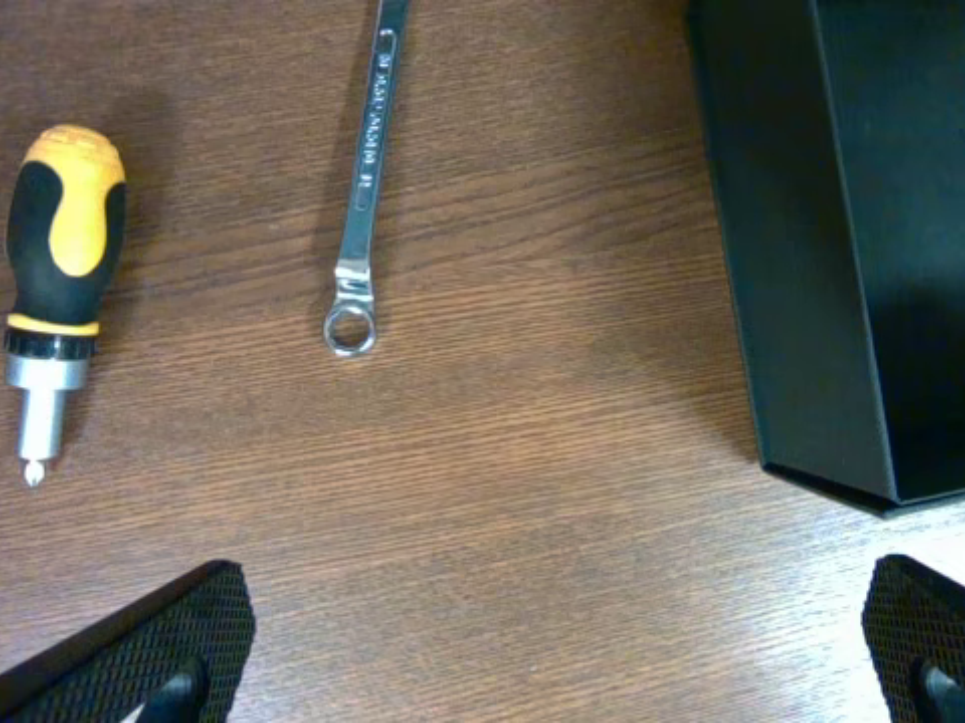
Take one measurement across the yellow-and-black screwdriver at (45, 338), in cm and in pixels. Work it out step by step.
Actual size ~ 11.2 cm
Opposite edges: (23, 461), (83, 129)
Size in the image = sqrt((83 - 23)**2 + (461 - 129)**2) = 337 px
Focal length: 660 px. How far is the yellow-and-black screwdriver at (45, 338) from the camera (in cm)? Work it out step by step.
Distance from the camera = focal length * actual size / size in the image = 660 * 11.2 / 337 = 21.9 cm
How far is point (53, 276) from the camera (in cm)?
20.4
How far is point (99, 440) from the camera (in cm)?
23.0
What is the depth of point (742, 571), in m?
0.252
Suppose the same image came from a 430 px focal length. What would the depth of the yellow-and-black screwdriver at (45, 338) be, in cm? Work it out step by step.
Distance from the camera = focal length * actual size / size in the image = 430 * 11.2 / 337 = 14.3 cm
